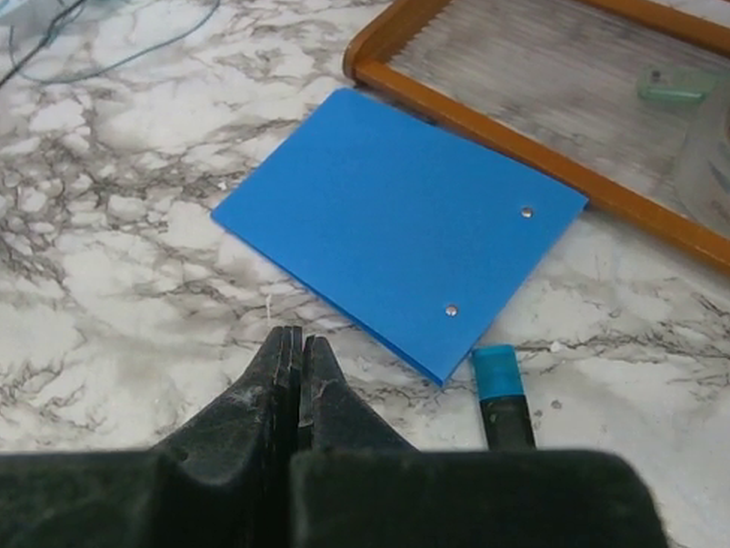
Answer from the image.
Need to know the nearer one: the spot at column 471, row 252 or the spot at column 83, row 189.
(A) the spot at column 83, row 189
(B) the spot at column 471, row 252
(B) the spot at column 471, row 252

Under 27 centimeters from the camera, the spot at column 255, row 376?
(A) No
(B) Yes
(B) Yes

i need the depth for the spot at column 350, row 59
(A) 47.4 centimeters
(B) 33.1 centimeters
(A) 47.4 centimeters

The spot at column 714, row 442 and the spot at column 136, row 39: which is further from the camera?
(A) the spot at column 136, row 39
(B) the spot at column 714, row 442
(A) the spot at column 136, row 39

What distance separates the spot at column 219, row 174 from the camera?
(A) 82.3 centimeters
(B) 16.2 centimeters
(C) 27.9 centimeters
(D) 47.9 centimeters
(D) 47.9 centimeters

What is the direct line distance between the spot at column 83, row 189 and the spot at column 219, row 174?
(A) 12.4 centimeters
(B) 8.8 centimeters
(A) 12.4 centimeters

